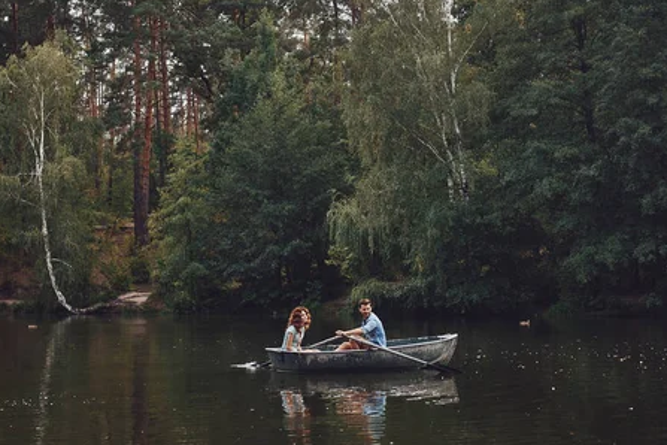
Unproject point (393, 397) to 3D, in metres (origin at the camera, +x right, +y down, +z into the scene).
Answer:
(1.11, 3.25, 18.20)

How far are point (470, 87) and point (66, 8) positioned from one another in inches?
1142

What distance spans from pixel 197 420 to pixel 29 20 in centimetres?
4530

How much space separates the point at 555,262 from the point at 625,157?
7.11 meters

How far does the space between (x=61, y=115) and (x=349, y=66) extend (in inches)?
675

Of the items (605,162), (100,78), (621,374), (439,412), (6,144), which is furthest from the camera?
(100,78)

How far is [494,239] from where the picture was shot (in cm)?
4053

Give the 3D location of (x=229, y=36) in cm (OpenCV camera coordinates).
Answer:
(-584, -1039, 5463)

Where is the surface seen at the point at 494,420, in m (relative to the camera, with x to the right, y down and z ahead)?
(2.50, 3.06, 15.16)

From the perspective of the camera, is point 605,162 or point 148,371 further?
point 605,162

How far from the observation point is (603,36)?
127ft

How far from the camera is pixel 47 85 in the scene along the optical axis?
160 ft

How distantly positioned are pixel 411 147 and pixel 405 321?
7165 millimetres

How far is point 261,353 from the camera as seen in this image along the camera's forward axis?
27.6 meters

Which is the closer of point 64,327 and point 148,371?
point 148,371

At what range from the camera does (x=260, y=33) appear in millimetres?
52865

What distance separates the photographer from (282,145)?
165ft

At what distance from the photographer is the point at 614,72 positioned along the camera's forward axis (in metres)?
36.2

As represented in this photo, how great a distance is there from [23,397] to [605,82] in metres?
26.6

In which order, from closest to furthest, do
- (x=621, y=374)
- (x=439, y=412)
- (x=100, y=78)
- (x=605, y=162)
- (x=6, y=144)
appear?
(x=439, y=412) → (x=621, y=374) → (x=605, y=162) → (x=6, y=144) → (x=100, y=78)

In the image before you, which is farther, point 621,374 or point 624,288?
point 624,288

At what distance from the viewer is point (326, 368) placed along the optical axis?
22.2m

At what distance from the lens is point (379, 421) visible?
15.4 metres
